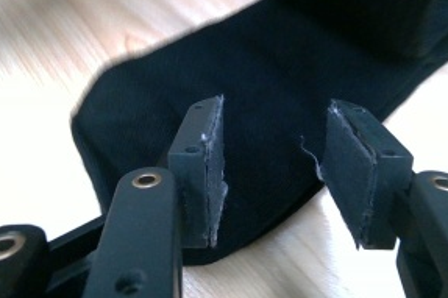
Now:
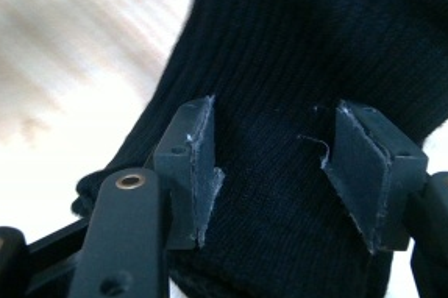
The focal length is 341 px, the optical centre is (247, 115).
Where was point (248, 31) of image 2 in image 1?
out of view
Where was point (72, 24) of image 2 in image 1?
out of view
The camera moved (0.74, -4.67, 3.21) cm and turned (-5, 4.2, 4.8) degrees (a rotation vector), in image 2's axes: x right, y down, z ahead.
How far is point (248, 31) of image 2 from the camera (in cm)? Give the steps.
Same point in image 1: out of view, so can't triangulate
Estimated depth ≈ 10.3 cm
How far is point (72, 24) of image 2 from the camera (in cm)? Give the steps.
Same point in image 1: out of view, so can't triangulate
Estimated depth ≈ 15.1 cm
